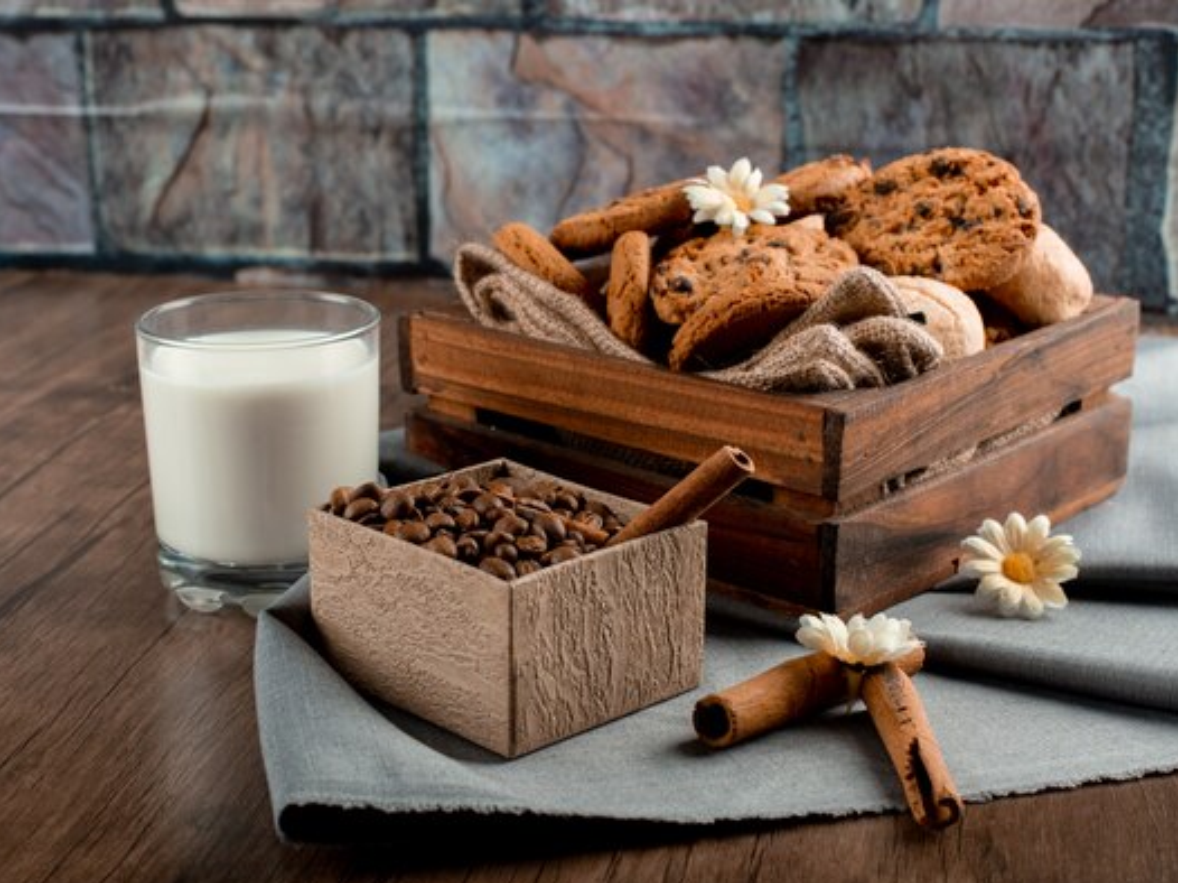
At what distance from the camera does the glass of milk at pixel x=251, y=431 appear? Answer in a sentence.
The camera's distance to the glass of milk at pixel x=251, y=431 comes out to 841 millimeters.
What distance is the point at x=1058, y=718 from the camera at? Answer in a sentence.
Seen from the camera, the point at x=1058, y=718 lies at a depth of 778 millimeters.
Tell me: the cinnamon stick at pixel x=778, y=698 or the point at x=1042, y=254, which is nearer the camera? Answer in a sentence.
Of the cinnamon stick at pixel x=778, y=698 and the point at x=1042, y=254, the camera is closer to the cinnamon stick at pixel x=778, y=698.
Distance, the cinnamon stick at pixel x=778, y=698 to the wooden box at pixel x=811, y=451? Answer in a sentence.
Taking depth into account, the cinnamon stick at pixel x=778, y=698 and the wooden box at pixel x=811, y=451 are 87 millimeters apart.
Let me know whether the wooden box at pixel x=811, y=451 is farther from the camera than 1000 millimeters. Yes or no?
no
